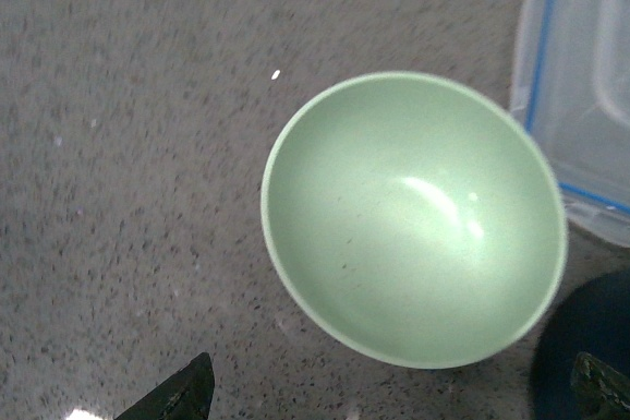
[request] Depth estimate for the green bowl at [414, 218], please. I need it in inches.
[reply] 9.1 in
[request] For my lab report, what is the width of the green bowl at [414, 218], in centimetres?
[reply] 12.8 cm
